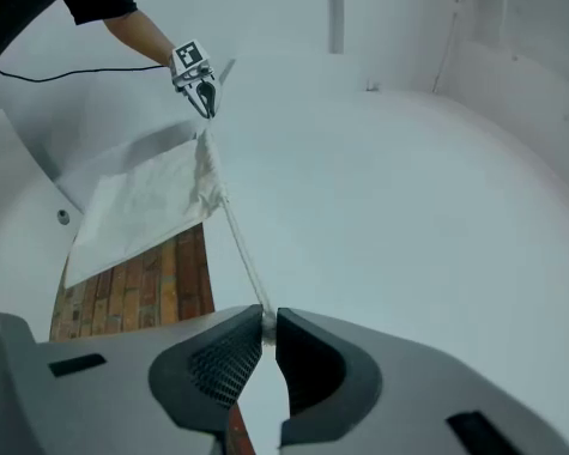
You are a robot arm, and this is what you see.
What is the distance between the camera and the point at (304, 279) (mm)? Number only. 249
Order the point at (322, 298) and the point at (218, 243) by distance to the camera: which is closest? point at (322, 298)
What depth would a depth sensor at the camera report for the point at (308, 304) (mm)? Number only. 228
